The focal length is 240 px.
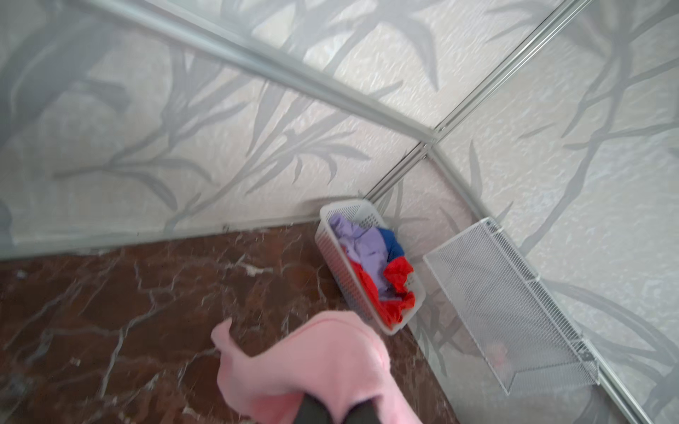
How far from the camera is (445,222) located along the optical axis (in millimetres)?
730

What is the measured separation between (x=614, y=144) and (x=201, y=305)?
888 mm

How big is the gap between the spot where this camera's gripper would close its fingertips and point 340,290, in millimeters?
602

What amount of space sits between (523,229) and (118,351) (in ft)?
2.785

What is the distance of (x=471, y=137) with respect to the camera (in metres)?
0.669

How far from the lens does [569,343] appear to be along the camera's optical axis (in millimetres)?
514

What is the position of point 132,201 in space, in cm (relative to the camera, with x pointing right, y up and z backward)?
(-35.4, 1.5, -40.7)

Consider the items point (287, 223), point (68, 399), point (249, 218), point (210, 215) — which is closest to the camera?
point (68, 399)

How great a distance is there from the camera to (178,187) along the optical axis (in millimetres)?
432

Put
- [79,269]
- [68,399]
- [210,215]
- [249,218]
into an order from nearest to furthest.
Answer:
[68,399] → [79,269] → [210,215] → [249,218]

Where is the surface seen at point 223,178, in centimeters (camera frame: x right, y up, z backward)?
(-22.6, 6.1, -46.9)

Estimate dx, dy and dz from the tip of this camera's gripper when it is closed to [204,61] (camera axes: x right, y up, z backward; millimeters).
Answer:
(-164, 223, -198)

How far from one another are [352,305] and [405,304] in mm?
140

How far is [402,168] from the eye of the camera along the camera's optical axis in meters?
0.790

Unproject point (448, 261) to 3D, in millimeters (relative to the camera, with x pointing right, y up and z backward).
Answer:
(302, -130, -650)

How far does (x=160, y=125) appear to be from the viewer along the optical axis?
32.9 cm

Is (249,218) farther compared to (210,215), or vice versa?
(249,218)

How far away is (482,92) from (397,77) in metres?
0.316

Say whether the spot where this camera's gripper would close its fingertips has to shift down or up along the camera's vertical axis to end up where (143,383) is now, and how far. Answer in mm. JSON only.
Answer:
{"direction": "down", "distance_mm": 186}

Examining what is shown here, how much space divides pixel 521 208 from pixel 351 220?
0.473 meters

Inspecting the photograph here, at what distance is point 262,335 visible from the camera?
483 mm

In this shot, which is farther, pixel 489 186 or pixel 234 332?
pixel 489 186

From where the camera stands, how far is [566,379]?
1.682ft

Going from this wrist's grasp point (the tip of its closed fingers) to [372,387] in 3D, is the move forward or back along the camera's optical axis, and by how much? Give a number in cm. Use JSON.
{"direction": "back", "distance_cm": 2.6}

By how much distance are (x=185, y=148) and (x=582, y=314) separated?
873 mm

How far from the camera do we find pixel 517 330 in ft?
1.906

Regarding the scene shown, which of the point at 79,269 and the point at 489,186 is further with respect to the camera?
the point at 489,186
